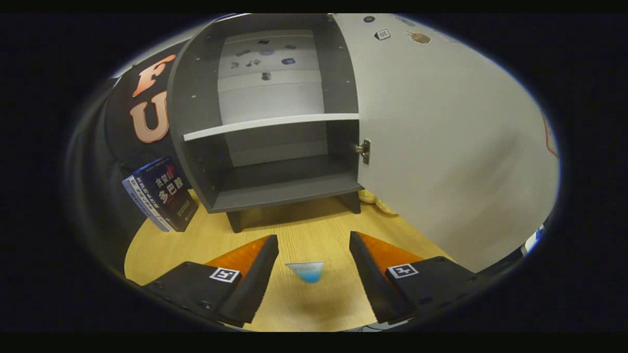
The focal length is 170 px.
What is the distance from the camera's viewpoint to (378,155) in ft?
1.024

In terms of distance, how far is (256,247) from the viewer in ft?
0.381

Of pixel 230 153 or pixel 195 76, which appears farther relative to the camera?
pixel 230 153

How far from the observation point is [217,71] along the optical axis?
1.366ft

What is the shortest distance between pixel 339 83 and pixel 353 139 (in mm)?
191

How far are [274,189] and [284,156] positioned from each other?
0.812 feet

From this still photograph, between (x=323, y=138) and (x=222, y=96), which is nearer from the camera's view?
(x=222, y=96)

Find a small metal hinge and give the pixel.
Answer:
[364, 151]

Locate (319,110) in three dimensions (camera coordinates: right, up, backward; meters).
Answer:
(0.022, 0.280, -0.584)

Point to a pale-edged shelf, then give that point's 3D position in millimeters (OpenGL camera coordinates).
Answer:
(271, 122), at (-80, 118, -301)

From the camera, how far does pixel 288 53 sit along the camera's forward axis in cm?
45.5

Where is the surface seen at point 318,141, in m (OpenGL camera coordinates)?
(0.019, 0.154, -0.647)

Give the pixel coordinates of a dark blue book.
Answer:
(162,193)

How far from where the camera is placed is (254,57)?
0.432 metres

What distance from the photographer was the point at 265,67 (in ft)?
1.520

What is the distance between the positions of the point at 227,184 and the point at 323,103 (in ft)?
1.491

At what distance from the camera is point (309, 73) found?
50.9 centimetres

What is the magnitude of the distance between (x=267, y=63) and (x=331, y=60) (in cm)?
23.1

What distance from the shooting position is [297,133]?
610mm

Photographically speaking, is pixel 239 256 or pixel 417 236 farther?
pixel 417 236

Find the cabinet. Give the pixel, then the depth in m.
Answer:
(276, 157), 0.636 m
